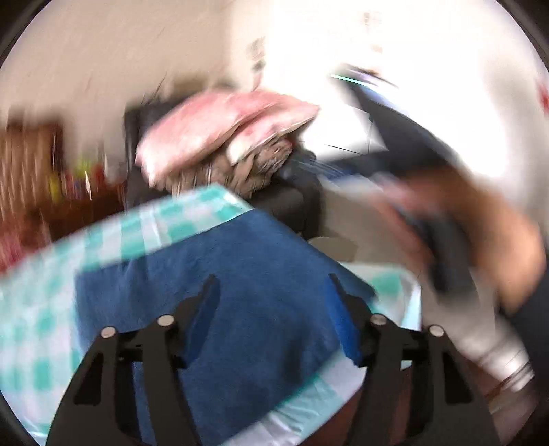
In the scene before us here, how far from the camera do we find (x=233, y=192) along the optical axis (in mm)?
801

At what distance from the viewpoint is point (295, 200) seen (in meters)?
0.91

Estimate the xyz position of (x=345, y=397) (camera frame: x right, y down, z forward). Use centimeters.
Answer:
(6.5, 15.6, 13.4)

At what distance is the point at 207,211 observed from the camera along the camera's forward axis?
43.6 centimetres

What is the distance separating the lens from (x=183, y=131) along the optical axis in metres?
0.64

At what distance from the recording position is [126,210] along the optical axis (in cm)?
57.7

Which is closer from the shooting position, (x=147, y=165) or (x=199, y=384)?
(x=199, y=384)

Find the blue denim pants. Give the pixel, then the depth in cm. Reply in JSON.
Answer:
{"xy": [240, 281], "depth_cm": 22.0}

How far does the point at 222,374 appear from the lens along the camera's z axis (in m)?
0.14

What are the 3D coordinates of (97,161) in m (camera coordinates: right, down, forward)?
(-1.135, -0.414, 0.962)

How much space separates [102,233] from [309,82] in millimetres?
1051

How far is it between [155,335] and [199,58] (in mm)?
1710

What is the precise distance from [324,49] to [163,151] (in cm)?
84.7

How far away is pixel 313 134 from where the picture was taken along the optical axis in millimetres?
979

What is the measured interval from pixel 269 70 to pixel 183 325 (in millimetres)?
1343

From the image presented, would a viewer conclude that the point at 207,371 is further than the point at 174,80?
No

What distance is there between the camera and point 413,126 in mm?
88

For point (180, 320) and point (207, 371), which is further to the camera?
point (207, 371)
